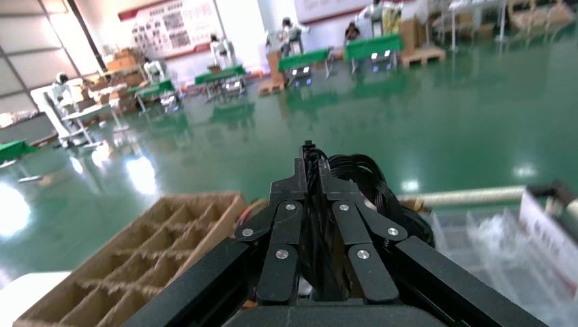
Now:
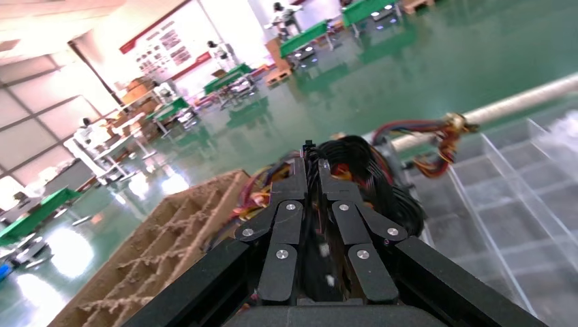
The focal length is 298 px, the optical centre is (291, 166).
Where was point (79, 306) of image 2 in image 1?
[76, 282]
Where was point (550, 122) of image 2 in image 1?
[482, 218]
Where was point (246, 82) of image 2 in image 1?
[238, 84]
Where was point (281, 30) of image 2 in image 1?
[284, 45]
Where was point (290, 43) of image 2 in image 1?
[290, 59]
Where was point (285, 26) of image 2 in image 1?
[290, 43]
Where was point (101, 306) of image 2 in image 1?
[100, 287]
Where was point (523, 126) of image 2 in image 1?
[463, 216]
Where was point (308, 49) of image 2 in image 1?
[305, 69]
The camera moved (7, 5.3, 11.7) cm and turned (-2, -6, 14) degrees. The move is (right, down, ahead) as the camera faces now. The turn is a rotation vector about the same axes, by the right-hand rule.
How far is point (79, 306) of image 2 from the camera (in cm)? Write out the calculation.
Match in image 1: (76, 282)
Lens distortion: small
With the camera's turn undone = (76, 282) rotated by (2, 6, -14) degrees = (152, 305)
Shift in x = 152 - 79 = 73 px
Pixels from centre = 152 - 291 = -139 px
Depth = (focal length * move right - pixels from centre * move ahead) / shift = (298 * 7 - (-139) * 11.7) / 73 = (2086 - (-1626.3)) / 73 = 3712.3 / 73 = 50.9 cm
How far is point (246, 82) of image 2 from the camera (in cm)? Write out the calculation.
Match in image 1: (238, 84)
Lens distortion: small
With the camera's turn undone = (238, 84) rotated by (2, 6, -14) degrees = (250, 86)
Shift in x = 250 - 246 = 4 px, too small to triangulate
Depth ≈ 852.4 cm
